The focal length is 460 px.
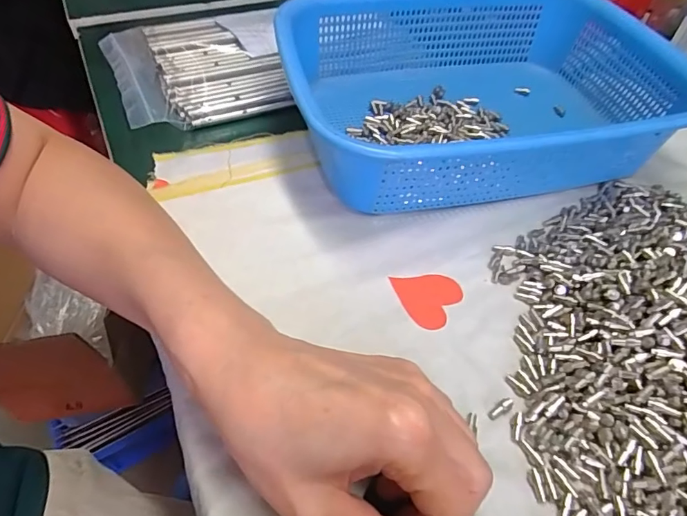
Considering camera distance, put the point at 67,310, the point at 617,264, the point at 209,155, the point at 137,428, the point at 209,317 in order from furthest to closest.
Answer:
the point at 137,428
the point at 67,310
the point at 209,155
the point at 617,264
the point at 209,317

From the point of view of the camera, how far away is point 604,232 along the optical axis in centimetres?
29.1

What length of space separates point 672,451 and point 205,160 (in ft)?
1.07

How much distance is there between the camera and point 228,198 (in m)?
0.32

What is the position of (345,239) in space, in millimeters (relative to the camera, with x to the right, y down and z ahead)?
(1, -12, 295)

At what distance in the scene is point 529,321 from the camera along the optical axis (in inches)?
10.07

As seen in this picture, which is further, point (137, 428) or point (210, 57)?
point (137, 428)

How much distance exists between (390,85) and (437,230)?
18.4 centimetres

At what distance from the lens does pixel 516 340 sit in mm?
250

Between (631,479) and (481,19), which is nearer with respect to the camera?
(631,479)

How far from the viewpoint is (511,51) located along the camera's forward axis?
429mm

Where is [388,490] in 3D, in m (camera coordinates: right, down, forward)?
(0.018, 0.095, 0.189)

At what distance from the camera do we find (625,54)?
374 millimetres

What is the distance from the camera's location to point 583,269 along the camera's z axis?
0.27 meters

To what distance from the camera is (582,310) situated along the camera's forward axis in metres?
0.25

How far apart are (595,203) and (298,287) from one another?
0.720 ft

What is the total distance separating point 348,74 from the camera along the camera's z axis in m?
0.41

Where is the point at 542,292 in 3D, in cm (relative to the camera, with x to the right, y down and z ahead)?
(11.7, 2.0, 26.8)

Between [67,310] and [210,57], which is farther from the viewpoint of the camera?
[67,310]

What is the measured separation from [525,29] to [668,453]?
0.36 m

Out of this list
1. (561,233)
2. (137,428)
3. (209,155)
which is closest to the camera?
(561,233)

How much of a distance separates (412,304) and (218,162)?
0.607 feet

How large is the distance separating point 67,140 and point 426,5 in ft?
0.97
